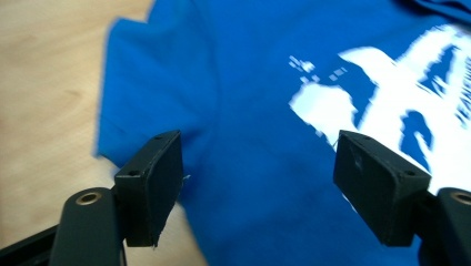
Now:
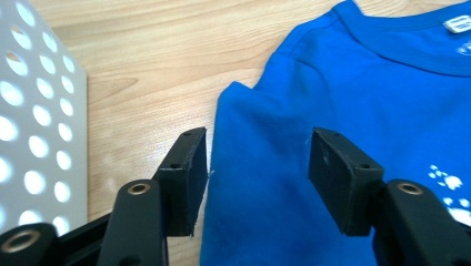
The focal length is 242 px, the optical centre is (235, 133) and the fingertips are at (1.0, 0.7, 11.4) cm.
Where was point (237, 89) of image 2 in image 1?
[126, 26]
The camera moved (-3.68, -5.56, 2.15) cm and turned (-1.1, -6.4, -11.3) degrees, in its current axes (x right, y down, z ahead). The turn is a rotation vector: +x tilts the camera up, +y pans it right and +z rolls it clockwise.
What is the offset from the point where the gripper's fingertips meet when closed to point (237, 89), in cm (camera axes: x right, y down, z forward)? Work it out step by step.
In image 1: (126, 26)
Lens distortion: small
With the camera's turn undone = (126, 26) rotated by (1.1, 6.4, 11.3) degrees = (179, 8)
Shift in y = 8 - 89 = -81 px
Pixels from centre = 8 - 133 = -125 px
Depth = (focal length * move down - pixels from centre * move ahead) / shift = (242 * (-5.56) - (-125) * 2.15) / (-81) = (-1345.52 - (-268.75)) / (-81) = -1076.77 / (-81) = 13.3 cm
Right of the camera = (x - centre x) * depth / focal length = (237 - 235) * 13.3 / 242 = 0.1 cm
Down from the camera = (y - centre y) * depth / focal length = (89 - 133) * 13.3 / 242 = -2.4 cm
Offset = (right, down, depth) - fingertips = (0.1, -2.4, 13.3) - (1.0, 0.7, 11.4) = (-0.9, -3.1, 1.9) cm
Between the fingers? no
